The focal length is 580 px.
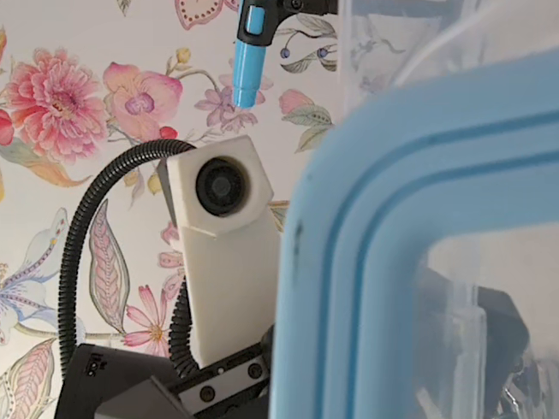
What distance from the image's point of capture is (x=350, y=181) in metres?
0.076

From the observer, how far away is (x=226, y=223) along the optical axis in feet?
0.738

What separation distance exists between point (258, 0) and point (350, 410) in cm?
52.5

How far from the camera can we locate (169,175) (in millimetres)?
228

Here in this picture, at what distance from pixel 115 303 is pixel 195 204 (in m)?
0.594

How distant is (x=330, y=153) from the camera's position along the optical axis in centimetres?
7.8

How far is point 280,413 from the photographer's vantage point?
0.257 feet

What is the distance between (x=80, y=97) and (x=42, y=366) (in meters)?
0.333

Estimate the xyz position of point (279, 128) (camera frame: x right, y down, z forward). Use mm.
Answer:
(2, -98, 757)

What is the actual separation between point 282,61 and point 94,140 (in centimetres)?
25.8

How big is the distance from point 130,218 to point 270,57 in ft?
0.873

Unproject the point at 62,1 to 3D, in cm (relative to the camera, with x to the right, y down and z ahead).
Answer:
(-26.3, -23.9, 74.2)

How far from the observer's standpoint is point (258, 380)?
22.5cm

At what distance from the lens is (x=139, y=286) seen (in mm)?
772

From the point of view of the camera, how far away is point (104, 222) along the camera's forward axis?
2.509 feet

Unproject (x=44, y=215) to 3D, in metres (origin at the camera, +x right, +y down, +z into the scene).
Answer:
(-0.298, 0.008, 0.762)

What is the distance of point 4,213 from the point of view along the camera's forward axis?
0.762 meters
